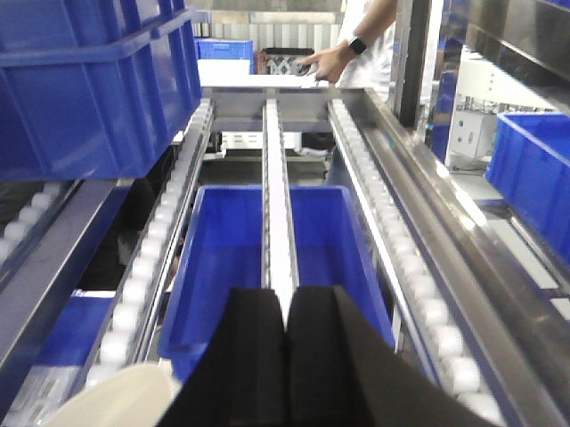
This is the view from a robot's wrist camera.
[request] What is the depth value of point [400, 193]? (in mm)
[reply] 648
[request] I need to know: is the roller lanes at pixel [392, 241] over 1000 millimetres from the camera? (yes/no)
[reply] No
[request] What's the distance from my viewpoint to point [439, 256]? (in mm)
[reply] 508
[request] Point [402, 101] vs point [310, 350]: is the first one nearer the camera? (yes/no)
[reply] No
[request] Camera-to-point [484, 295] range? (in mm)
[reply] 439
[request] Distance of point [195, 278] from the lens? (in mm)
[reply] 896
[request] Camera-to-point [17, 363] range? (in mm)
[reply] 362
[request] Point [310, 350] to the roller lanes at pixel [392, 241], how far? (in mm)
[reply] 457
